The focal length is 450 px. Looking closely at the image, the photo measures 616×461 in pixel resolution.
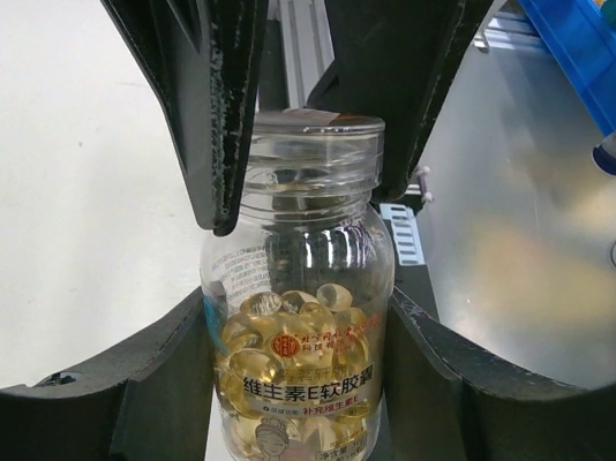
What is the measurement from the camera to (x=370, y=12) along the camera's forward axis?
10.9 cm

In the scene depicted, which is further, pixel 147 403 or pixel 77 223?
pixel 77 223

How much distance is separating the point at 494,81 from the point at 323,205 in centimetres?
63.3

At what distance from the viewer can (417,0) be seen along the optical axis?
9.7 centimetres

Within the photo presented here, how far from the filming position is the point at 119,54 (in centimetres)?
50.7

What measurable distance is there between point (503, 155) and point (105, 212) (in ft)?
1.542

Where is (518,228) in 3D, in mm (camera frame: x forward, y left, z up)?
(523, -244, 2)

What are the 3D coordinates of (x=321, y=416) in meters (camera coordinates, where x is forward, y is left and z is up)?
(0.116, -0.003, -0.048)

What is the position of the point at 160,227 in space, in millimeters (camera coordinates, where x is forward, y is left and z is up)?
(423, 138, 3)

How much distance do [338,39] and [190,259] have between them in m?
0.326

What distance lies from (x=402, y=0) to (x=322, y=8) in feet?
1.927

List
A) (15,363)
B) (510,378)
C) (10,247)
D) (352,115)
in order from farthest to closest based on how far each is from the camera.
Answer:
(10,247) → (15,363) → (352,115) → (510,378)

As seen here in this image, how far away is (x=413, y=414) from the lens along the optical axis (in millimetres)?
98

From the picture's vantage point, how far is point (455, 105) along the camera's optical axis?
0.599 m

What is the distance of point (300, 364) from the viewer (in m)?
0.110

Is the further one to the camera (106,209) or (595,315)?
(595,315)

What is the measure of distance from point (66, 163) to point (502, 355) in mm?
463

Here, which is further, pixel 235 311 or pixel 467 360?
pixel 235 311

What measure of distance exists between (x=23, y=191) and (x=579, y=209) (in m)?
0.615

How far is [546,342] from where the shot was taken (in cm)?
45.9

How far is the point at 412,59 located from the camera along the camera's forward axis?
101 mm

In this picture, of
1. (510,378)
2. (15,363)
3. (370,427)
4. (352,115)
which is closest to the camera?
(510,378)

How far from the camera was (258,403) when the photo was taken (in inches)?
4.56
